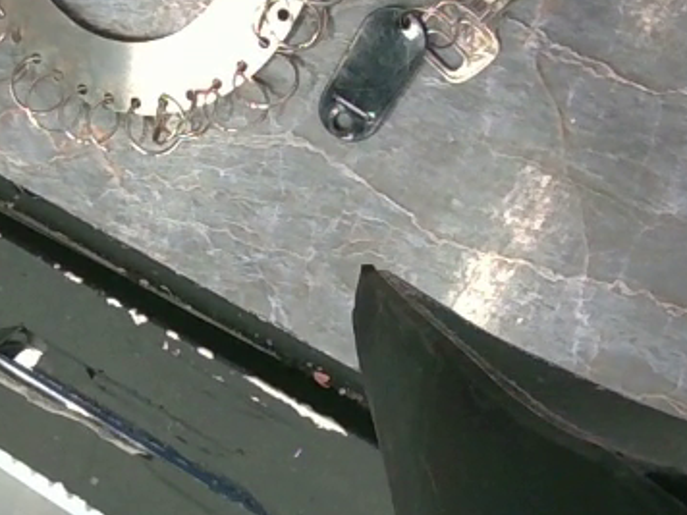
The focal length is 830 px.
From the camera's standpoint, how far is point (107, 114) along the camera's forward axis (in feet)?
1.007

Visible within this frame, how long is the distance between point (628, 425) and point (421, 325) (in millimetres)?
35

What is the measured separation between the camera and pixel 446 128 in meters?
0.280

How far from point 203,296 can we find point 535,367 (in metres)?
0.237

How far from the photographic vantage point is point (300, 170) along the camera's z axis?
11.74 inches

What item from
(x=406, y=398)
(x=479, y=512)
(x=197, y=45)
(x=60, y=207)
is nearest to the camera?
(x=479, y=512)

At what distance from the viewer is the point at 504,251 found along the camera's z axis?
294 mm

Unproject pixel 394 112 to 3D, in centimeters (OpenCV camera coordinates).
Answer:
(1.6, -4.8, 28.2)

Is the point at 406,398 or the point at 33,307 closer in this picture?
the point at 406,398

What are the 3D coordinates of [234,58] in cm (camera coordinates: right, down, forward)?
(-3.8, -6.9, 28.2)

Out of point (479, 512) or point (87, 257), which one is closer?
point (479, 512)

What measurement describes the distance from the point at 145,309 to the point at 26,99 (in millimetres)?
100

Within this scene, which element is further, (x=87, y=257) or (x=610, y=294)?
(x=87, y=257)

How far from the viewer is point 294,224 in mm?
308

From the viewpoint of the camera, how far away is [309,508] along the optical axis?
35.8 cm

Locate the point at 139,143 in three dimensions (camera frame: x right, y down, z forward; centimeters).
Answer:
(-7.7, -4.3, 30.8)

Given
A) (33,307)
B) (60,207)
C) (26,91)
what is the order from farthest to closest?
1. (33,307)
2. (60,207)
3. (26,91)

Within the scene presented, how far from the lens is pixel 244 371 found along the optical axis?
341mm

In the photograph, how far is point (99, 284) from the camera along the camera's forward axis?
0.342 meters

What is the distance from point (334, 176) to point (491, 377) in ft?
0.652

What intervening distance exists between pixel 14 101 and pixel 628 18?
0.219 metres

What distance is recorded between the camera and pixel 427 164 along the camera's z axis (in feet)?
0.941

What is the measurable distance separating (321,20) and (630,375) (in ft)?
0.508
